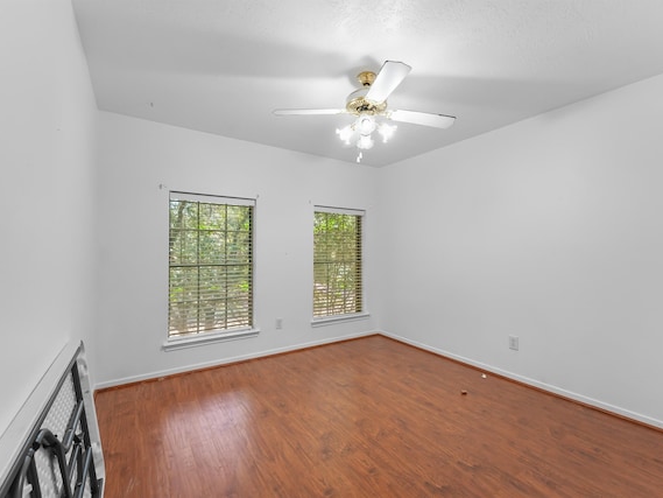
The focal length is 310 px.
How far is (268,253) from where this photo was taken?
3.70 metres

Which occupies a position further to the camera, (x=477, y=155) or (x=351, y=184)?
(x=351, y=184)

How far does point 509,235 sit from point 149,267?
3629 millimetres

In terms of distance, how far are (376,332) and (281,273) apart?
6.12ft

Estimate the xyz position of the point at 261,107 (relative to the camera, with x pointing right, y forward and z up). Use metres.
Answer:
(-0.63, 2.73, 1.26)

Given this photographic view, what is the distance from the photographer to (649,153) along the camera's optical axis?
236 centimetres

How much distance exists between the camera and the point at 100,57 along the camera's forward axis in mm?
2006

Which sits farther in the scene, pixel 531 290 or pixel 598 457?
pixel 531 290

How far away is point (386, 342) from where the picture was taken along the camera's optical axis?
171 inches

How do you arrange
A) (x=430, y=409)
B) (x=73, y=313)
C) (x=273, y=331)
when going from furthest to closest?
(x=273, y=331)
(x=430, y=409)
(x=73, y=313)

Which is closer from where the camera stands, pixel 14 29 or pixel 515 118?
pixel 14 29

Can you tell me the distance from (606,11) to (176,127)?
3380 millimetres

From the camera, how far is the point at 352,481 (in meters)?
1.72

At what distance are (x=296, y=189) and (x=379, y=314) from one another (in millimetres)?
2256

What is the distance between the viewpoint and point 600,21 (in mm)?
1767

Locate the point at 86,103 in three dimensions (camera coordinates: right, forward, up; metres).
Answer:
(-1.73, 2.12, 1.03)

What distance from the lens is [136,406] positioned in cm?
246

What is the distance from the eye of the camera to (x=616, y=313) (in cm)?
251

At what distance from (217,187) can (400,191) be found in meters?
2.48

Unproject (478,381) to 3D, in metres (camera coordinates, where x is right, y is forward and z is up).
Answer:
(1.44, 3.08, -1.31)

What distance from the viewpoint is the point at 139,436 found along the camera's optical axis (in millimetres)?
2064

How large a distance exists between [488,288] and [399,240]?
4.63 feet

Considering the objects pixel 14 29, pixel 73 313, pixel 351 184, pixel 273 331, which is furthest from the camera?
pixel 351 184
